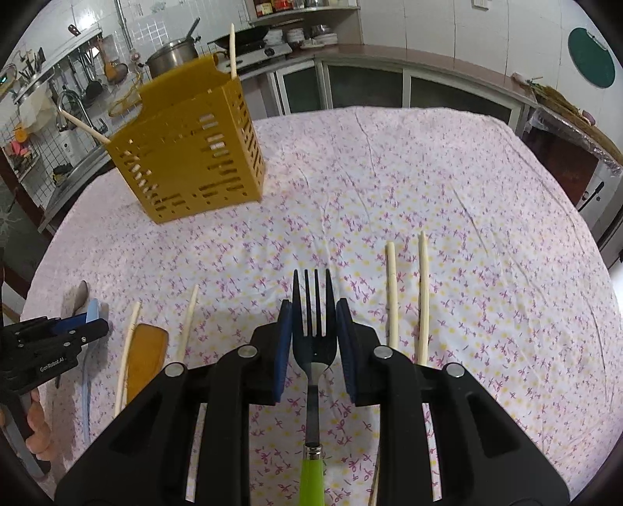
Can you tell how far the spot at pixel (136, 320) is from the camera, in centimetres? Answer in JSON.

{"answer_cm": 18.3}

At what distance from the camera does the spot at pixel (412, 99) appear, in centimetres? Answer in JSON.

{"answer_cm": 86.1}

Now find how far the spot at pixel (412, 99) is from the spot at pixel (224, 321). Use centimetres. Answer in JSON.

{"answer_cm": 112.7}

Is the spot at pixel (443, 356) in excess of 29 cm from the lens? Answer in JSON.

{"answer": false}

